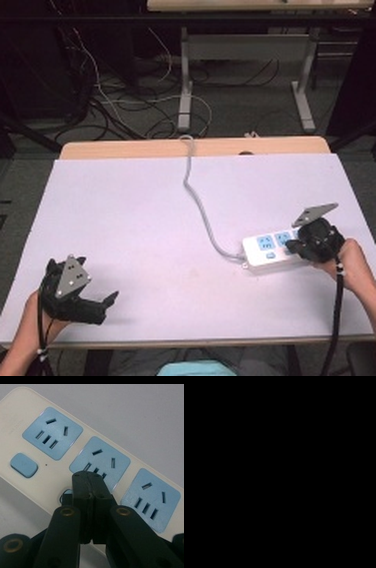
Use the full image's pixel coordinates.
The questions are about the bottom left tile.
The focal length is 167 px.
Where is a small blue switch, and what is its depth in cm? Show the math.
Position in the image: (24, 464)
Edge pixels: (13, 457), (35, 473)
Apparent span = √((35 − 13)² + (473 − 457)²) = 27 px
Real span ≈ 1.9 cm
Distance from the camera = focal length × real span ÷ apparent span = 167 × 1.9 ÷ 27 = 11.8 cm
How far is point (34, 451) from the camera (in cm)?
11.9
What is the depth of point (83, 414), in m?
0.167
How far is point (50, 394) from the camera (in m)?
0.171
